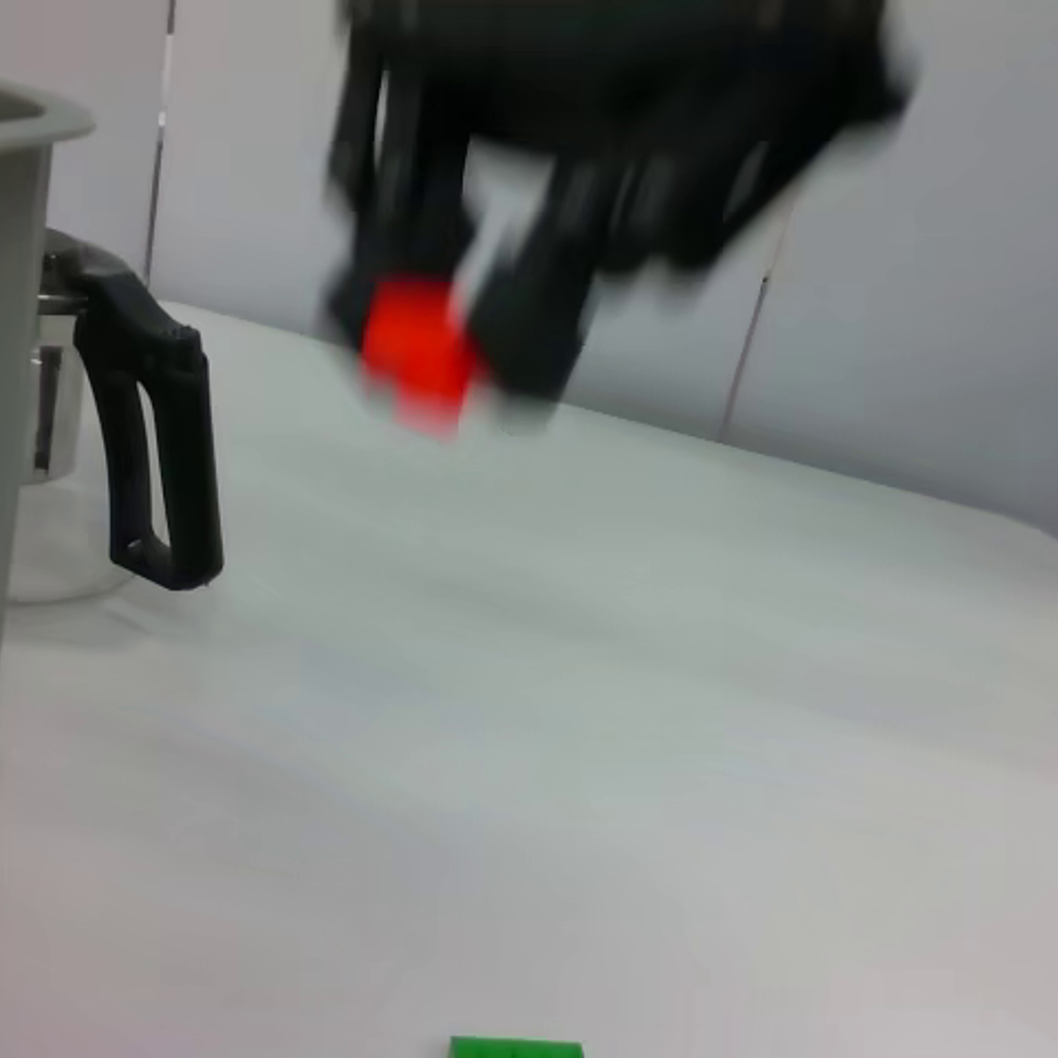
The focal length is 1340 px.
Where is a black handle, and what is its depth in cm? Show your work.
Pixel: (135, 351)
Edge pixels: (114, 257), (187, 589)
Apparent size = sqrt((187 - 114)^2 + (589 - 257)^2) = 340 px
Physical size: about 11.8 cm
Distance = focal length * physical size / apparent size = 1340 * 11.8 / 340 = 46.5 cm
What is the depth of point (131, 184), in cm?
86.5
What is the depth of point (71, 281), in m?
0.452
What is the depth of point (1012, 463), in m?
0.818
